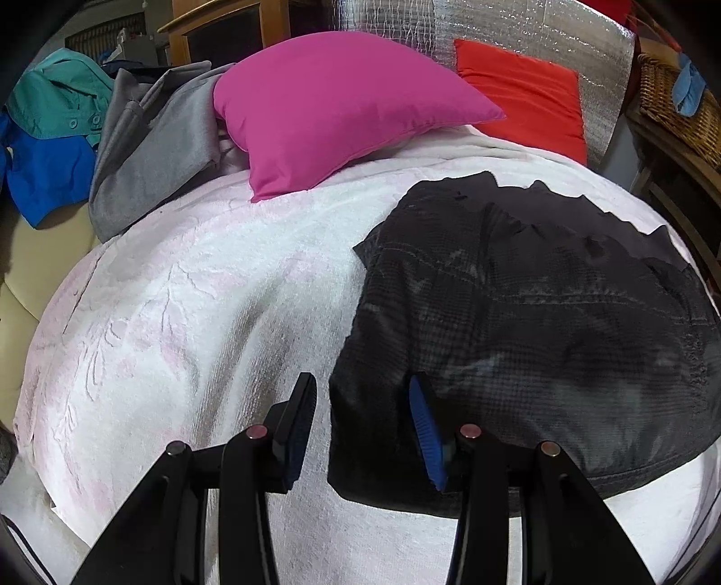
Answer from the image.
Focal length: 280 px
What's the 3D distance the pink cushion located at x=342, y=104 to the spot at pixel x=270, y=110 (inches)? Reply in plain English. -> Somewhere around 4 inches.
Give the pixel coordinates of the white blanket. -> x=189, y=315
Let me know the depth of the spot at pixel x=431, y=169. Use inches. Reply in plain English. -> Depth: 14 inches.
Guess how far the dark garment located at x=540, y=324 is from the lens. Use inches. Reply in plain English. -> That's 5 inches.
